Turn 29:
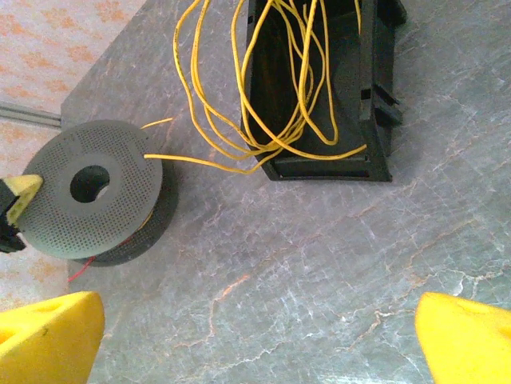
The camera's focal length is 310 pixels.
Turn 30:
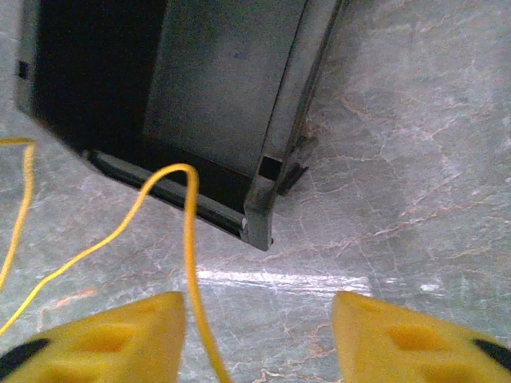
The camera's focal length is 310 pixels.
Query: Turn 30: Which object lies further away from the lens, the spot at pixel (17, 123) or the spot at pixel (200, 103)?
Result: the spot at pixel (17, 123)
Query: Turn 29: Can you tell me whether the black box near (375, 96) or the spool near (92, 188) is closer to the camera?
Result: the black box
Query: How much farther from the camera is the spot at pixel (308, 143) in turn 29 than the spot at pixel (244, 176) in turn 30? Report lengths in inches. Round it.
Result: 5 inches
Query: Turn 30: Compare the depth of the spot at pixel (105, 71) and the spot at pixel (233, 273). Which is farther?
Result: the spot at pixel (233, 273)
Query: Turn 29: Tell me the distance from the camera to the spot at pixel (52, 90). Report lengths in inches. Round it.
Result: 30 inches
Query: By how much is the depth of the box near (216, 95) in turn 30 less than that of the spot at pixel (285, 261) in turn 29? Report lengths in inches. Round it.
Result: 6 inches
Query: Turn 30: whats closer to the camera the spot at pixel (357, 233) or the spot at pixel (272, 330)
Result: the spot at pixel (357, 233)
